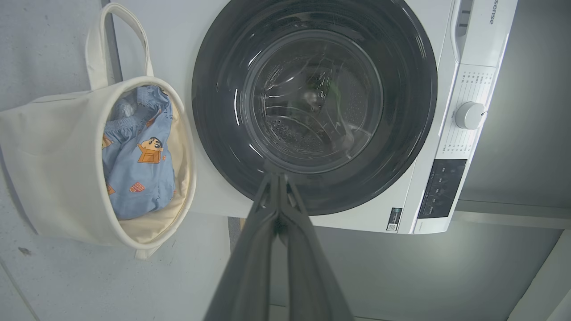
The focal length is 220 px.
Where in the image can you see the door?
(312,102)

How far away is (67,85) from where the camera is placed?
1.447 ft

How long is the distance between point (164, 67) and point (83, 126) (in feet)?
0.921

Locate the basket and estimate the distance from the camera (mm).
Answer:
(53, 169), 302 mm

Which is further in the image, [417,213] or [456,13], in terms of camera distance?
[417,213]

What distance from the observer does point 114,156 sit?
0.377 m

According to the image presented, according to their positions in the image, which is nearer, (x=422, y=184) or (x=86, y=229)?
(x=86, y=229)

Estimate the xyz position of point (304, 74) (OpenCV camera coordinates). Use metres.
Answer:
(0.043, -0.227, 0.508)

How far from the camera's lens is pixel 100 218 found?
30.7 cm

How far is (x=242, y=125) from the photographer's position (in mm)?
542

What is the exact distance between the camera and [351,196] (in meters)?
0.528

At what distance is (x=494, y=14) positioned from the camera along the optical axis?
396 mm

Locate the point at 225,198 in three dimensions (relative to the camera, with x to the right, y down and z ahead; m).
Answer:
(-0.169, 0.078, 0.602)

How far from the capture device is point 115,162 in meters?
0.377

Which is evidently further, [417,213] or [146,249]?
[417,213]

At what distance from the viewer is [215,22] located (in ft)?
1.392

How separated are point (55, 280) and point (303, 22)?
0.776 m

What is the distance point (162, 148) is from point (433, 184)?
24.96 inches

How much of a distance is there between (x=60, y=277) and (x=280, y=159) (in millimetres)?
572
